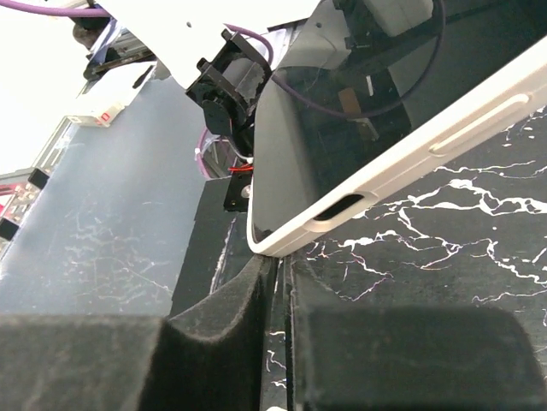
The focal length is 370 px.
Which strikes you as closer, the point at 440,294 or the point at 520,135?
the point at 440,294

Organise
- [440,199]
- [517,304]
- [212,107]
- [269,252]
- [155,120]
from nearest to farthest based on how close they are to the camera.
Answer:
[269,252]
[517,304]
[440,199]
[212,107]
[155,120]

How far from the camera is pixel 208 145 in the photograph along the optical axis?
0.562 meters

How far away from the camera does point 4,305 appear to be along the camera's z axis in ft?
1.813

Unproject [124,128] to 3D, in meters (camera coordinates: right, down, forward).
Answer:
(-0.273, -0.141, 0.699)

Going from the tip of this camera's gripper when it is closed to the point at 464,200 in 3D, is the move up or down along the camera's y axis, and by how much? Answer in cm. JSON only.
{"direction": "up", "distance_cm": 2.4}

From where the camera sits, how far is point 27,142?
82.4cm

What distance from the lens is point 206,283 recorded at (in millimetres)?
416

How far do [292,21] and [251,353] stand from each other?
2.194 ft

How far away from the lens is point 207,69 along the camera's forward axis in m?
0.369

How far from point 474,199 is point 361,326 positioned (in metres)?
0.359

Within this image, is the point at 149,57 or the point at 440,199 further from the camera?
the point at 149,57

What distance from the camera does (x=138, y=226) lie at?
0.524 m

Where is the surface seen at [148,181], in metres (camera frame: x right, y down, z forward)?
(-0.189, -0.037, 0.576)

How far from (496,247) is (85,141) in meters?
0.717

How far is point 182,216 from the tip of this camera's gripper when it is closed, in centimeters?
36.8

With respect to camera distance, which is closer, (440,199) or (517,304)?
(517,304)

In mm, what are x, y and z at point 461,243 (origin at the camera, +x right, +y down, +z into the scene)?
(170, 34, 322)

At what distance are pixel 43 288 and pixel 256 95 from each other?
16.02 inches

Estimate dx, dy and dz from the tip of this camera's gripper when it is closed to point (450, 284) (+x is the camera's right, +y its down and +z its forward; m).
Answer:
(0.151, 0.049, 0.158)

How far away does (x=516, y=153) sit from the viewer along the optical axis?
0.348 m

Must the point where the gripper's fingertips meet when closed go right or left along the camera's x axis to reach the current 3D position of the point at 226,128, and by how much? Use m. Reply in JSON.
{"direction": "left", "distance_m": 0.054}

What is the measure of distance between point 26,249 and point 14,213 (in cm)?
10.6

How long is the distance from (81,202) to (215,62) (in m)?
0.375

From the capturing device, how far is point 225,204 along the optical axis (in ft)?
1.546

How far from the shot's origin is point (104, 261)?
511 millimetres

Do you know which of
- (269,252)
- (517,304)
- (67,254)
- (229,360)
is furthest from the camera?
(67,254)
